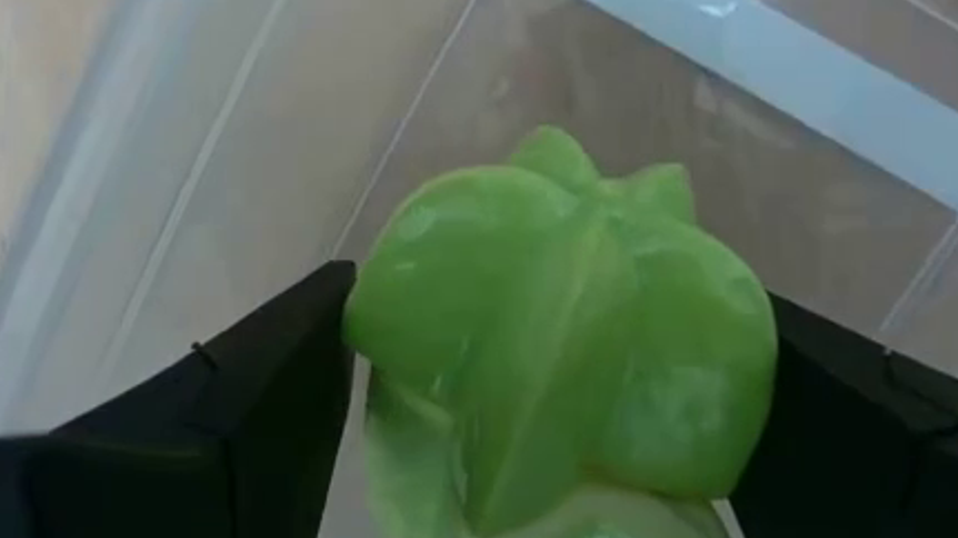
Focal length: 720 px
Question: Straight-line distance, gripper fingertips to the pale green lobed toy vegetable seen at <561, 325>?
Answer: 0.033m

